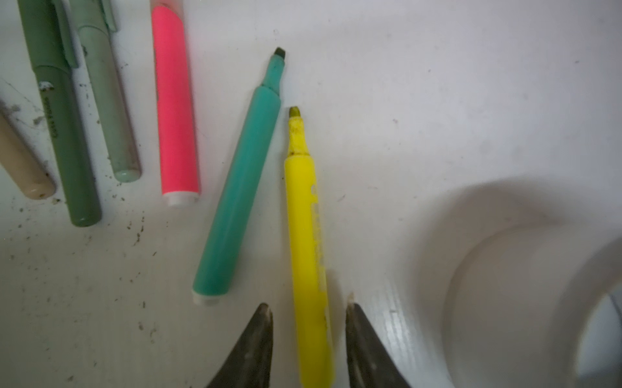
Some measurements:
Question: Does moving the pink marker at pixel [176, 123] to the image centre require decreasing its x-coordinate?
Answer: no

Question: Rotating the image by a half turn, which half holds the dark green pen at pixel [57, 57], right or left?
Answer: right

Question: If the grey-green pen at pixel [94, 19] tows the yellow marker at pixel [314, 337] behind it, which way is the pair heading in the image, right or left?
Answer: left

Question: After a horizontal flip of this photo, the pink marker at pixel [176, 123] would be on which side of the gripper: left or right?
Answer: right

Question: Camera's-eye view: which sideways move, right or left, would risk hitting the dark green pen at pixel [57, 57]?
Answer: left

